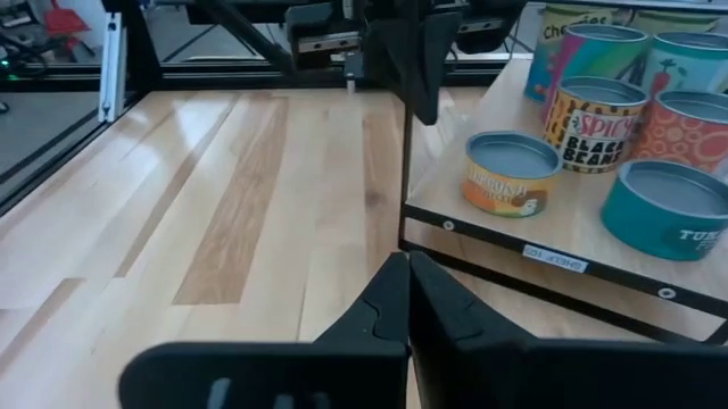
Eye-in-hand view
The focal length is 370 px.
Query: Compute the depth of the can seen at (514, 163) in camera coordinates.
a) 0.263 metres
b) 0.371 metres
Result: a)
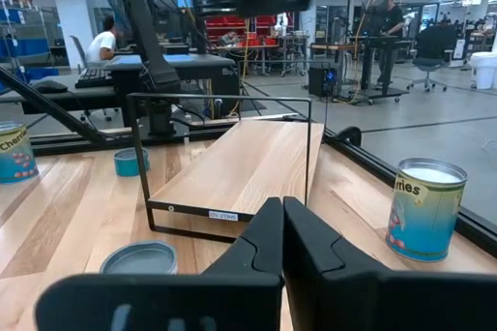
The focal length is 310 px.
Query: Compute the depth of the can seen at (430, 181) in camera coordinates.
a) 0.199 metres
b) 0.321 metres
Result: b)
